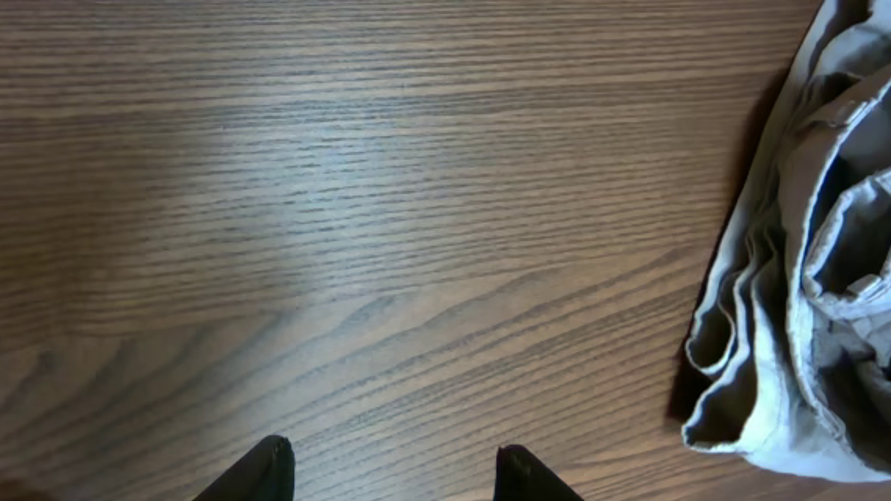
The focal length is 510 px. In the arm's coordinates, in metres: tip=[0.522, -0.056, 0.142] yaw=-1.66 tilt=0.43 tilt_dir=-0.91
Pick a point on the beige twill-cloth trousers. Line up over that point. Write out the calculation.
Beige twill-cloth trousers: at (791, 343)
Spot straight below the gripper: (292, 304)
Gap right in the image ≈ 0.285 m
Gap up in the image ≈ -0.032 m
Image right, in the arm's axes = (cos(yaw), sin(yaw)) = (cos(-1.66), sin(-1.66)) = (-0.089, -0.996)
Image up, in the arm's axes = (-sin(yaw), cos(yaw)) = (0.996, -0.089)
Move = gap right × image right + gap up × image up = 0.285 × (-0.089, -0.996) + (-0.032) × (0.996, -0.089) = (-0.057, -0.281) m
Target = tip + move = (0.522, -0.056) + (-0.057, -0.281) = (0.465, -0.337) m
Distance to move = √((-0.057)² + (-0.281)²) = 0.287 m
Lined up to begin with (within 0.02 m)? 0.287 ≥ 0.02, so no
